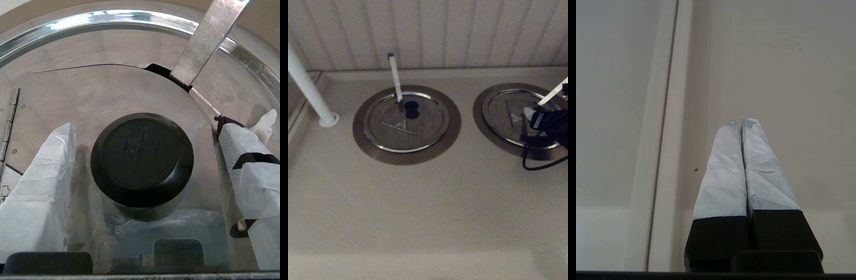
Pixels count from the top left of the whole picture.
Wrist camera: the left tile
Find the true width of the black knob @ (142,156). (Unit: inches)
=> Around 1.7 inches
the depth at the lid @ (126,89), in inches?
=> Around 6.2 inches
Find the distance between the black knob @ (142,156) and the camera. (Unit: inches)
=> Around 4.1 inches
